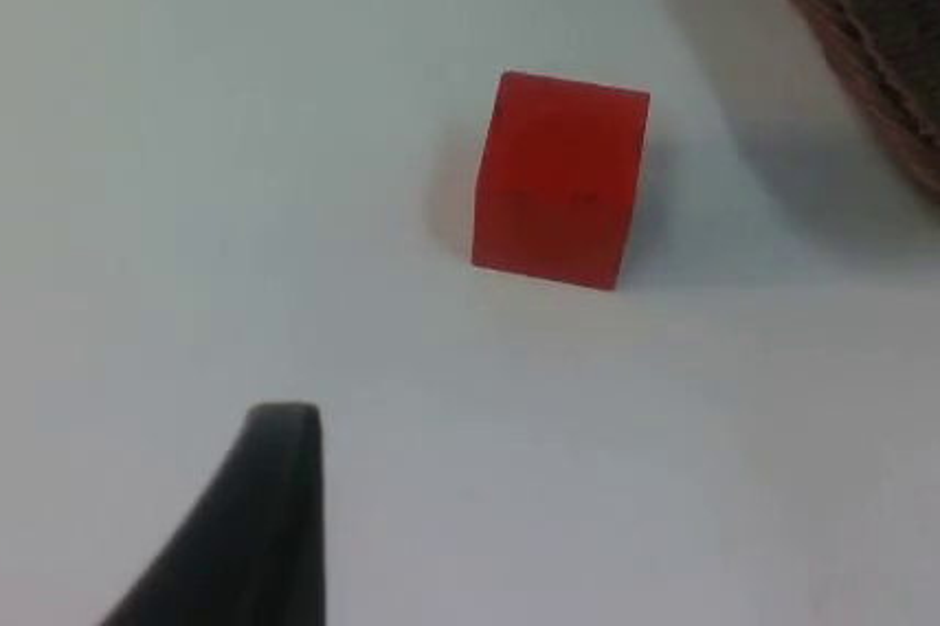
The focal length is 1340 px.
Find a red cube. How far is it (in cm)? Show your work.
Location: (561, 181)
Edges: (542, 277), (574, 82)
Span in pixels = sqrt((574 - 542)**2 + (277 - 82)**2) = 198 px
Physical span ~ 6.6 cm
Distance = focal length * physical span / span in pixels = 1340 * 6.6 / 198 = 44.7 cm
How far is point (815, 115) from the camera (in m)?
0.493
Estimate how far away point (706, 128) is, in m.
0.491
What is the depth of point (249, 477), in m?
0.121
